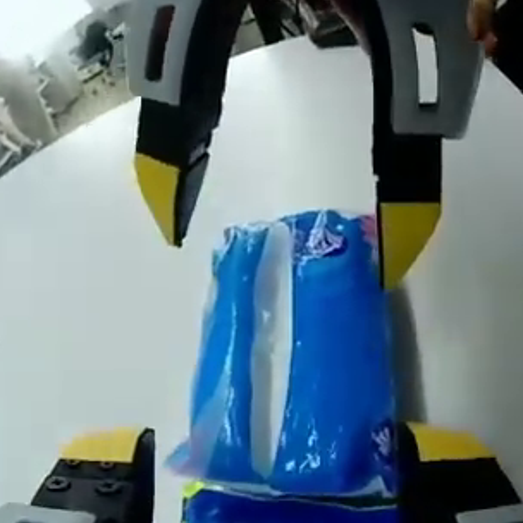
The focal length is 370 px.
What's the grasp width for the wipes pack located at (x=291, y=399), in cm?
~7.9 cm

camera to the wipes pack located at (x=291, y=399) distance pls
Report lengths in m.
~0.126 m

